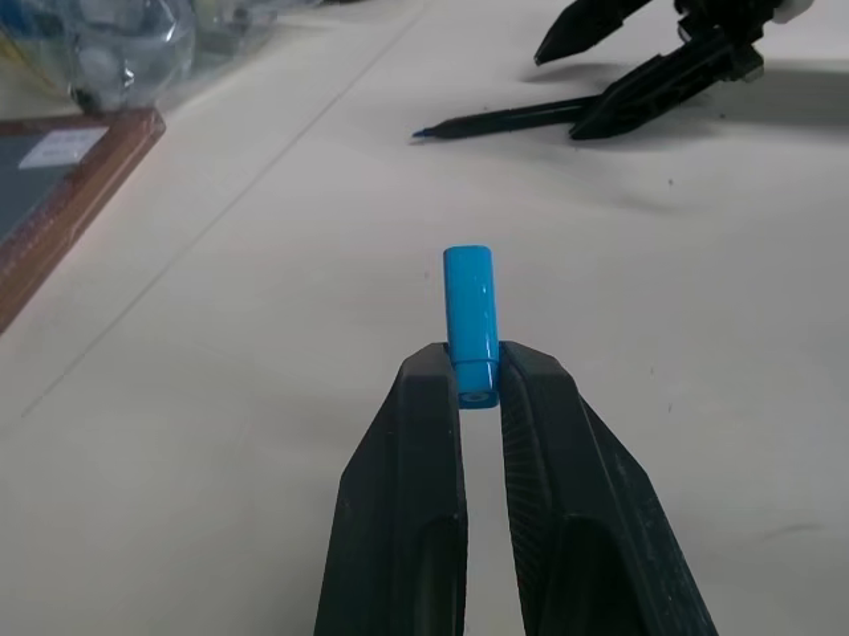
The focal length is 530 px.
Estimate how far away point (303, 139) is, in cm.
29.8
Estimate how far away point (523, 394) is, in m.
0.078
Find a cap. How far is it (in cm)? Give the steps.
Location: (471, 319)
Edges: (467, 245), (476, 408)
Size in the image = √((476 − 467)² + (408 − 245)²) = 163 px
True size ≈ 3.3 cm
Distance from the camera = focal length × true size / size in the image = 530 × 3.3 / 163 = 10.7 cm
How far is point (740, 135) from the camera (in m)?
0.241
